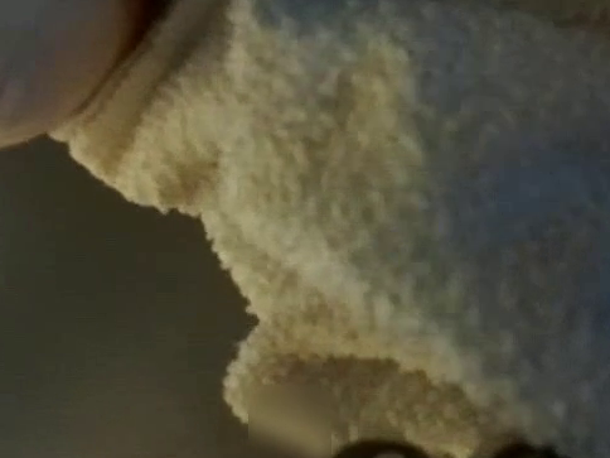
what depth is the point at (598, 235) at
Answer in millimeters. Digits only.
124
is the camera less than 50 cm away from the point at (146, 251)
yes
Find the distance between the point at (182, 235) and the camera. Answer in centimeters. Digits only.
26.3
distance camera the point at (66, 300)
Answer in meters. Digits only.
0.310
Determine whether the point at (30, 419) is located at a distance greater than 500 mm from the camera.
no
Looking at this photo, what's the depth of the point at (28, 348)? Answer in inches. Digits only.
13.3
